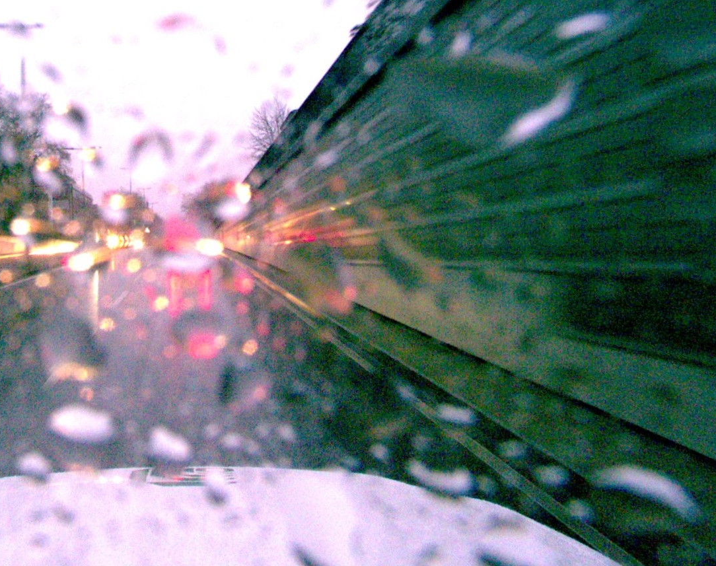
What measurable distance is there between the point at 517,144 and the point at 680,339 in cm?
218

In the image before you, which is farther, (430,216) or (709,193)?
(430,216)

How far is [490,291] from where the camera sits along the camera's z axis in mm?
6490

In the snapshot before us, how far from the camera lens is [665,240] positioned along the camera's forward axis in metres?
4.44

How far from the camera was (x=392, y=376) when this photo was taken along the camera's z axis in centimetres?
678

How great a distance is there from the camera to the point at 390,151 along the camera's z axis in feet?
29.1

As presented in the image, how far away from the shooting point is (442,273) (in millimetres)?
7489

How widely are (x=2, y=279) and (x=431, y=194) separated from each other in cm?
1255

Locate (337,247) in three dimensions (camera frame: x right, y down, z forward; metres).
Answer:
(-0.46, -0.65, 12.18)

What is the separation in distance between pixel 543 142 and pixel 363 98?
481 centimetres

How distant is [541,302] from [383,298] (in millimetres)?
3986

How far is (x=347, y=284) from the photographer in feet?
37.7

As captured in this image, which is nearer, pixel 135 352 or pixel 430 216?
pixel 135 352

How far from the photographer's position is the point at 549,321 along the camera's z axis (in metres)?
5.63

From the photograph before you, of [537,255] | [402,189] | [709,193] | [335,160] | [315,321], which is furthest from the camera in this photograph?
[335,160]

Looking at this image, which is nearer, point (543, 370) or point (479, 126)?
point (543, 370)

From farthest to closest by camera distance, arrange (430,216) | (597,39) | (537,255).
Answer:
(430,216), (537,255), (597,39)

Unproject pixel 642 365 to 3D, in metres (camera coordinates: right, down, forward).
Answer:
(1.63, 0.47, 4.64)

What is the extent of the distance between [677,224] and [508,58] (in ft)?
7.38

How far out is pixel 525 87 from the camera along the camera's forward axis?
5.69m

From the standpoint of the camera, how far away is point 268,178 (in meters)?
20.6

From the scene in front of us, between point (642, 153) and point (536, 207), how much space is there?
49.2 inches

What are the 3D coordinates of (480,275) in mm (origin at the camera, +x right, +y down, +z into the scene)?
(1064, -91, 6668)
